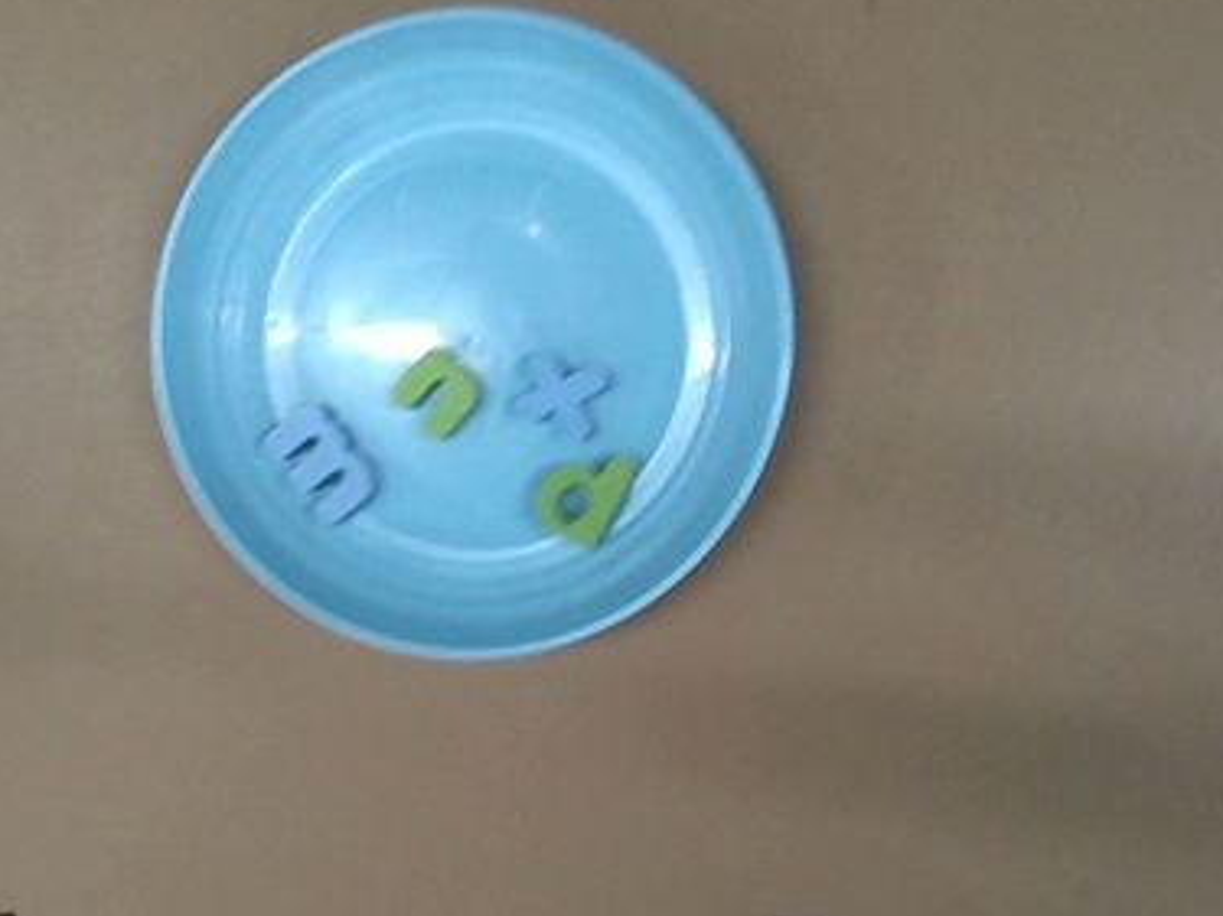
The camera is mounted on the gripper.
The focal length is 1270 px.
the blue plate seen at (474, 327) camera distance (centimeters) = 41.1
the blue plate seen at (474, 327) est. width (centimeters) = 19.8
